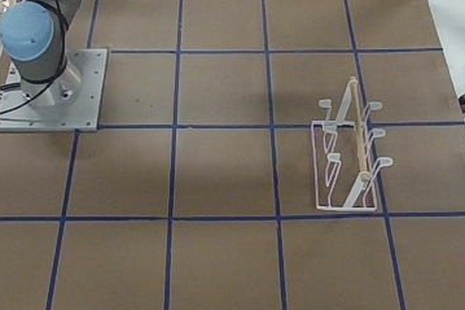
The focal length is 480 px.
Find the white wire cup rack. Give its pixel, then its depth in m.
(345, 171), 1.117 m
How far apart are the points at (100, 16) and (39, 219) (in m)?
0.618
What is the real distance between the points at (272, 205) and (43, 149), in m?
0.564
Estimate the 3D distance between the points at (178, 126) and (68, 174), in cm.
28.5
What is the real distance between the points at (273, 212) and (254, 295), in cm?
18.8
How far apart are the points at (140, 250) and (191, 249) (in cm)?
10.8
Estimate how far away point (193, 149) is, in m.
1.149
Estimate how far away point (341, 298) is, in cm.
97.7
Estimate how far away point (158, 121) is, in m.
1.191
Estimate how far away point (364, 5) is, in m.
1.388
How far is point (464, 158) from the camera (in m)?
1.130
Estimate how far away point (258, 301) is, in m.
0.975
